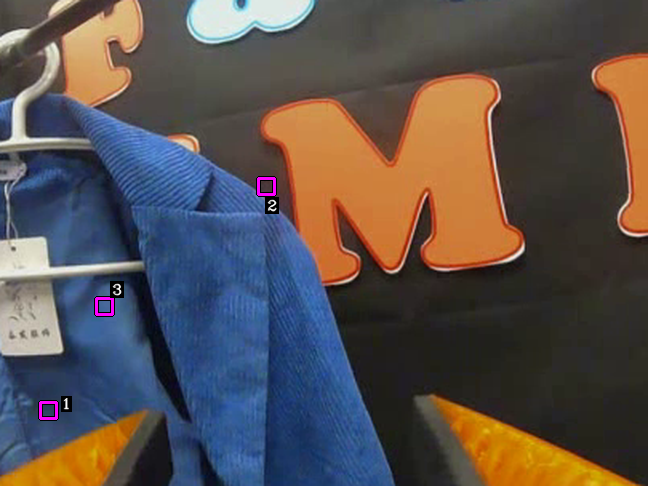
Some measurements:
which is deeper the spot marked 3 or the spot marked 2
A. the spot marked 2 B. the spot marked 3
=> A.
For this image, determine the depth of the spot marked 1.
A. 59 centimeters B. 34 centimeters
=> B.
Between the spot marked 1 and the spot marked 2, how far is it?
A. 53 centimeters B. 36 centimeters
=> A.
